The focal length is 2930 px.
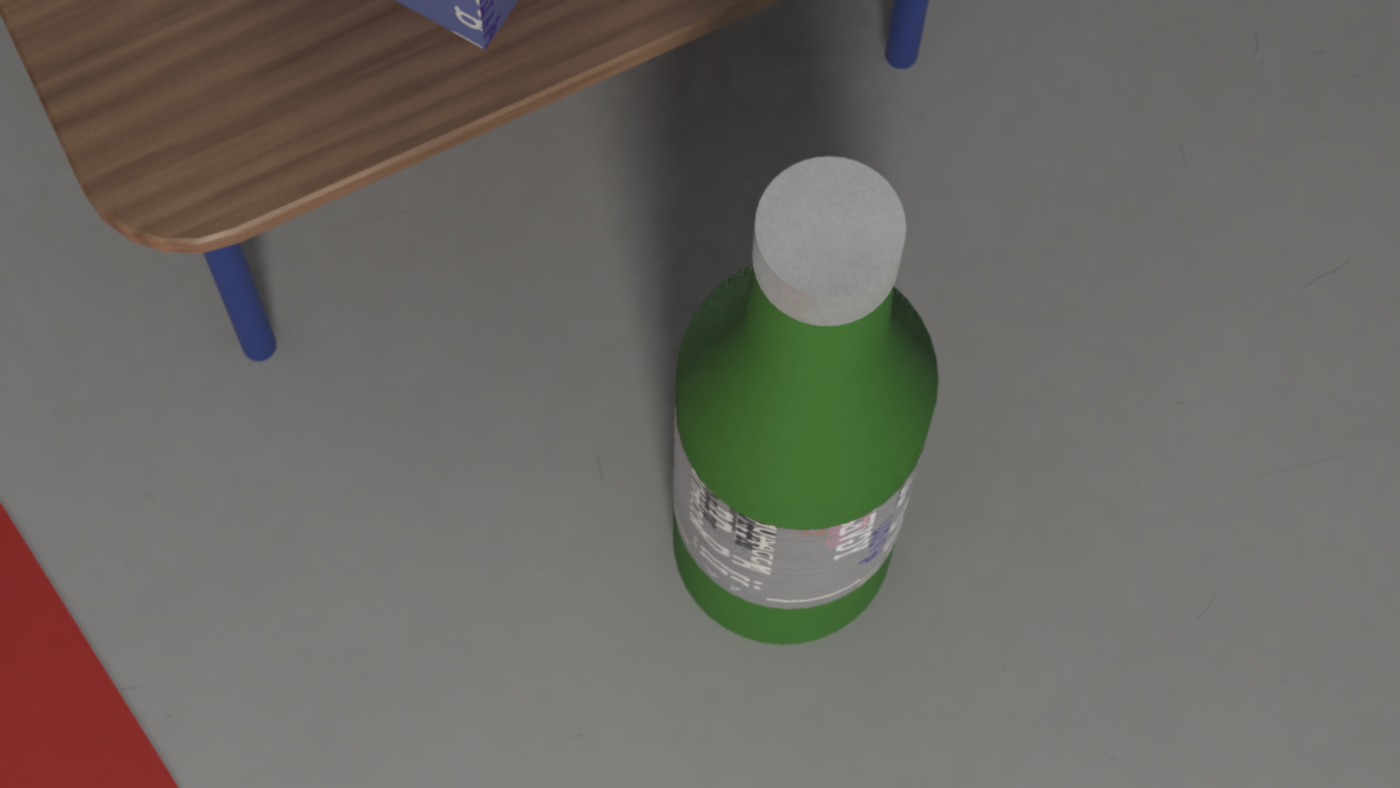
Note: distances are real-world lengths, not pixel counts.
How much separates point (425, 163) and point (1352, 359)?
0.267m

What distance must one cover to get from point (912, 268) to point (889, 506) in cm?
14.7

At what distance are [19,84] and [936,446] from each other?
28.2 cm

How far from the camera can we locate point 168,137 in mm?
700

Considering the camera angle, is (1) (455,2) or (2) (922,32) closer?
(1) (455,2)

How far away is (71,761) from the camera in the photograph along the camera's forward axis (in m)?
0.778

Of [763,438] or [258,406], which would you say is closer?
[763,438]

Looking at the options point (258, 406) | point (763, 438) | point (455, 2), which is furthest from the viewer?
point (258, 406)

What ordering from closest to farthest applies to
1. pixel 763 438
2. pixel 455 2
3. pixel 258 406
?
1. pixel 763 438
2. pixel 455 2
3. pixel 258 406

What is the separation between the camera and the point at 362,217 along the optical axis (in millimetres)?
828

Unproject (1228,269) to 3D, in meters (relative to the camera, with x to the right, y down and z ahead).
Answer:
(0.149, -0.035, 0.827)

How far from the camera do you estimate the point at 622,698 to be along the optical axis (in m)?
0.786

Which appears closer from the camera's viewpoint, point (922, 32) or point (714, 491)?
point (714, 491)

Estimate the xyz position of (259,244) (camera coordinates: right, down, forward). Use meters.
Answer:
(-0.124, -0.042, 0.825)

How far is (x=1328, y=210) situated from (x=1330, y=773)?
0.162 metres

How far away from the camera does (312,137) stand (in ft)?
2.297

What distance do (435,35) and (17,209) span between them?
17.9 centimetres

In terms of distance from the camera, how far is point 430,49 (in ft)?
2.322

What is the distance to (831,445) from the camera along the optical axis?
0.644m

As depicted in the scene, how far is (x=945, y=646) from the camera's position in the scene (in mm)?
792

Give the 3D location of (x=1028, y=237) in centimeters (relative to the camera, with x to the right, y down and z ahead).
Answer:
(9.3, -4.4, 82.9)

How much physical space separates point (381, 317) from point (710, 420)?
0.621 feet

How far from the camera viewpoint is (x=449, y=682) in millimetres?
787
